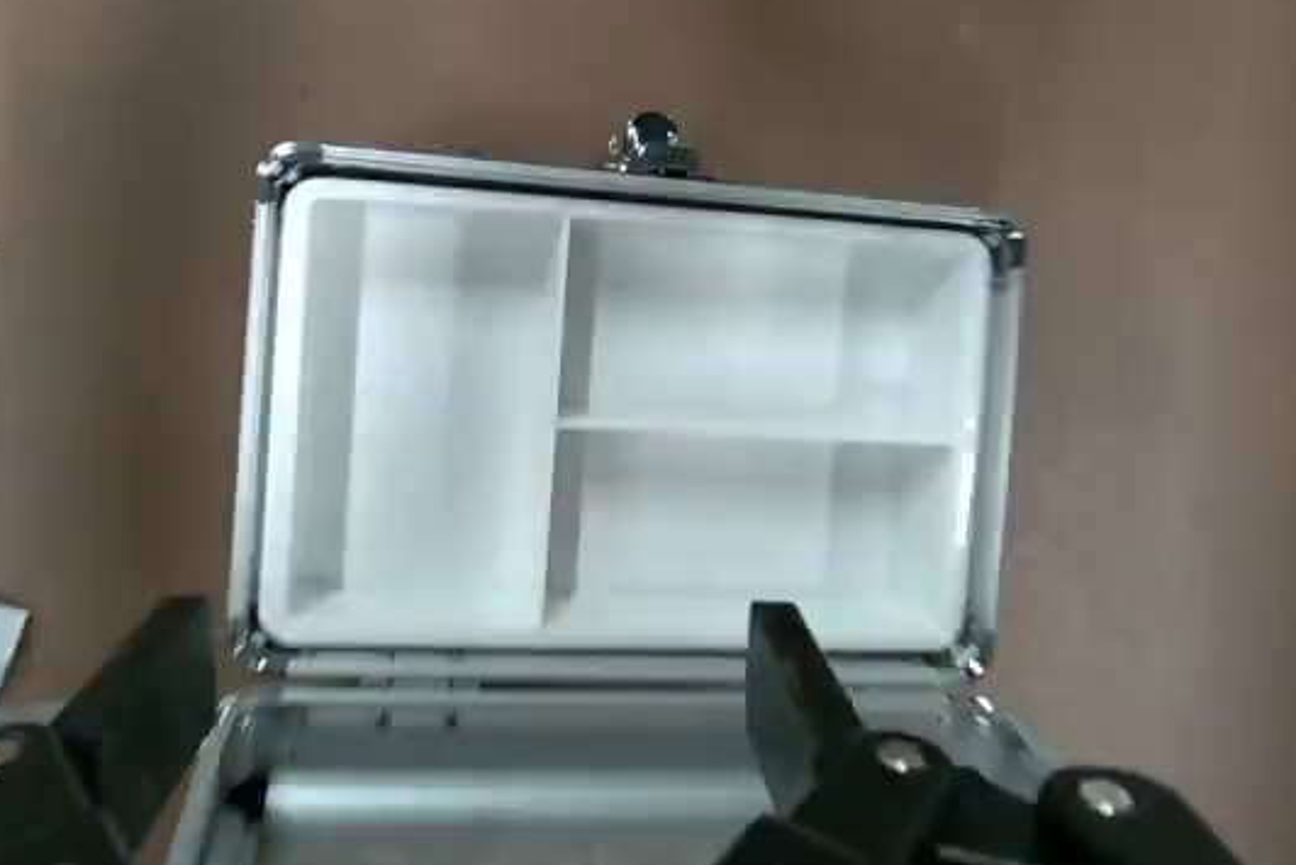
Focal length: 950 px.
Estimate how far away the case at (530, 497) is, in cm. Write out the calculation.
Actual size: about 25.1 cm
Edge pixels: (238, 499), (1005, 495)
Size in pixels = sqrt((1005 - 238)^2 + (499 - 495)^2) = 767 px
Depth = focal length * actual size / size in pixels = 950 * 25.1 / 767 = 31.1 cm
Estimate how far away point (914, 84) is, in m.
0.437
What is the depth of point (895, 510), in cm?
34.4
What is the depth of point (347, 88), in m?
0.398
